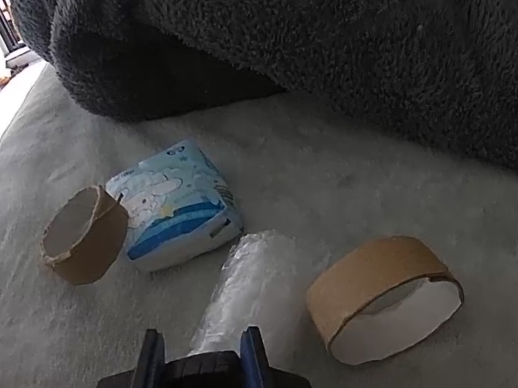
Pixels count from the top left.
**Question:** If a hook dragged the blue-and-white tissue pack horizontally until it lined up with the picture's centre, would it move right or left?
1) left
2) right
**Answer:** 2)

**Question:** Would a small pan to the left move the blue-and-white tissue pack closer to the edge of the picture?
1) yes
2) no
**Answer:** 2)

